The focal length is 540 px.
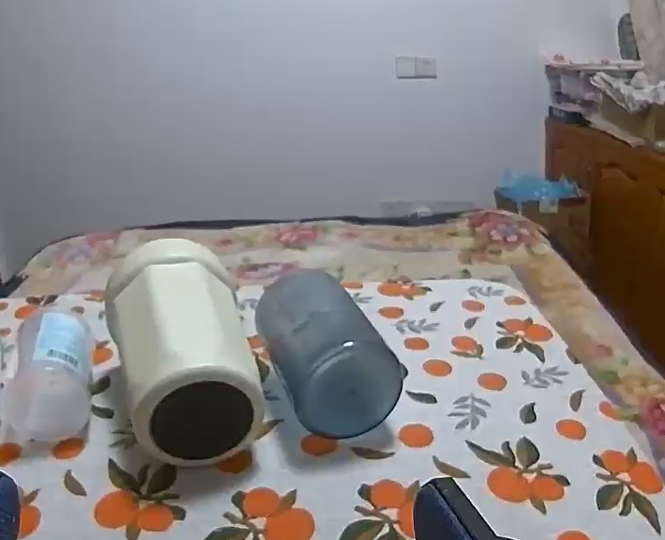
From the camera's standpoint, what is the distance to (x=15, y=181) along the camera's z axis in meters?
2.105

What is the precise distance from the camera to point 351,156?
2.229 meters

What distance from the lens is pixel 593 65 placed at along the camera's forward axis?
177.6 centimetres

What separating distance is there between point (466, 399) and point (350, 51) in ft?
6.494

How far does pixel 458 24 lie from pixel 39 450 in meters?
2.227

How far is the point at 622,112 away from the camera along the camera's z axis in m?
1.618

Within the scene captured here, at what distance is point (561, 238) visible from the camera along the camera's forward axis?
1.869 m

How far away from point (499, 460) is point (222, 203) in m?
2.087

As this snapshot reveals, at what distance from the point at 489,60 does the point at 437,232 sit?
109.8 centimetres

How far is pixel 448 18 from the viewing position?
2.038m

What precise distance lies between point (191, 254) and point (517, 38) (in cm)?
220.6

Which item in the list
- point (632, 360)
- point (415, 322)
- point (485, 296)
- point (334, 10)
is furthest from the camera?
point (334, 10)

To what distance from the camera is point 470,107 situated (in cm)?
218.7

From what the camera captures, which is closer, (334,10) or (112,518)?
(112,518)

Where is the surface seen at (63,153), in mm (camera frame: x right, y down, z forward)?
(-1130, -533, 2091)

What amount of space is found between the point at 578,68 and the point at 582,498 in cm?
200.7

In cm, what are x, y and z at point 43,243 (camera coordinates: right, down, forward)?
(-131.3, -14.6, 223.3)

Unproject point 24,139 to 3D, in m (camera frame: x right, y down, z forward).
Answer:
(-1.310, -0.612, 2.042)

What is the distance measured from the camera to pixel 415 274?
3.945ft

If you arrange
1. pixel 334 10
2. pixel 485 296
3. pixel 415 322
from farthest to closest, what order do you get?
pixel 334 10
pixel 485 296
pixel 415 322

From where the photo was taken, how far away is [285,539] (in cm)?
22.8

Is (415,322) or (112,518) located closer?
(112,518)

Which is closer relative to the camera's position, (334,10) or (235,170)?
(334,10)
